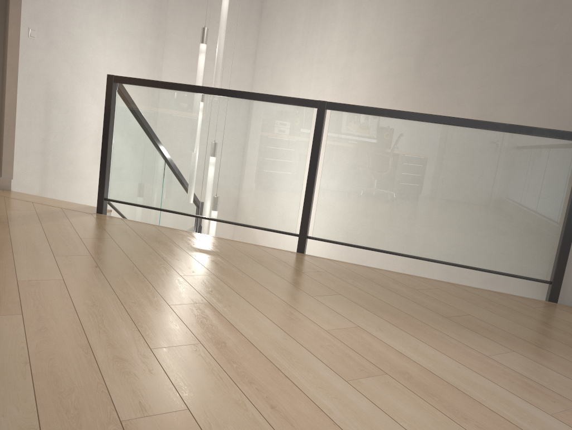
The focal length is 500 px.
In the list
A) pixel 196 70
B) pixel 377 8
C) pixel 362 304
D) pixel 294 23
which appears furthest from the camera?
pixel 196 70

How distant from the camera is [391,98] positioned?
4.35 m

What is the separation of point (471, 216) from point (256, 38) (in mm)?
4481

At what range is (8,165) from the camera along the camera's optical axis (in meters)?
4.03

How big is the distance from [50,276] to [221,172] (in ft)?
4.78

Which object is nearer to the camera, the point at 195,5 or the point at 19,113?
the point at 19,113

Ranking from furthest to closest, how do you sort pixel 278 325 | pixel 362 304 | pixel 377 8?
pixel 377 8 > pixel 362 304 > pixel 278 325

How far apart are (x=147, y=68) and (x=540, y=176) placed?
4402 mm

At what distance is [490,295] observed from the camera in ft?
9.55

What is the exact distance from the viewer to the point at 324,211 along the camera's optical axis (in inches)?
128

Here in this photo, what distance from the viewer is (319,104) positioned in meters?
3.16

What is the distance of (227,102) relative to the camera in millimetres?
3331

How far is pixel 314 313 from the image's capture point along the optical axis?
7.26 feet

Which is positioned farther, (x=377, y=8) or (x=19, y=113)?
(x=377, y=8)

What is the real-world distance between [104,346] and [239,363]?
0.45 meters

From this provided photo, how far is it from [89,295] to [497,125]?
2.39m

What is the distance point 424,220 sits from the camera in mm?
3108

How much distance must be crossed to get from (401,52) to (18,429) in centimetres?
398

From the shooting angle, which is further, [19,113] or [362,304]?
[19,113]

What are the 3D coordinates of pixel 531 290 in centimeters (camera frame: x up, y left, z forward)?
(-49, -158, 318)

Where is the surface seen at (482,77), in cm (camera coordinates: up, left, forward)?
(98, -141, 355)

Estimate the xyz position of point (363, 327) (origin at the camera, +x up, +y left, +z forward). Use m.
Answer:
(-0.48, -0.33, 2.13)

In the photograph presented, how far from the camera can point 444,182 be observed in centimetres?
305
